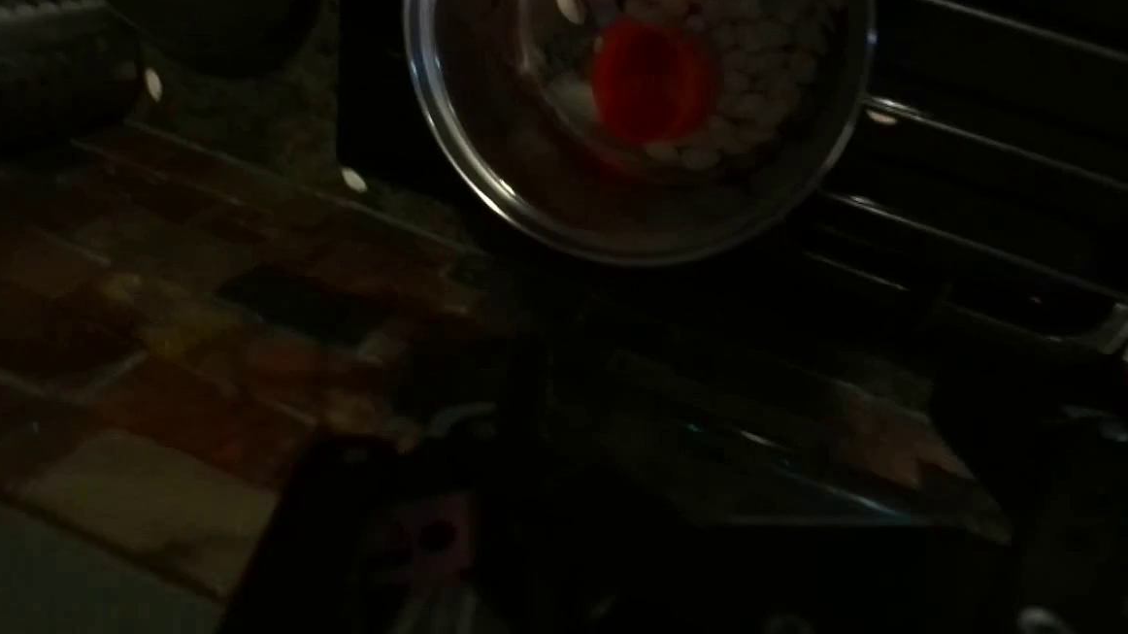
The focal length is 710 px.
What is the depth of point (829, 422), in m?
0.45
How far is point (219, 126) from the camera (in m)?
0.54
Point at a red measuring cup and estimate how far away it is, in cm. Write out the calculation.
Position in the image: (654, 82)
Edge pixels: (591, 73), (712, 99)
Size in the image = √((712 - 591)² + (99 - 73)²) = 124 px
Real size ≈ 5.8 cm
Depth = focal length × real size / size in the image = 710 × 5.8 / 124 = 33.2 cm
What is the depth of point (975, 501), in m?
0.41
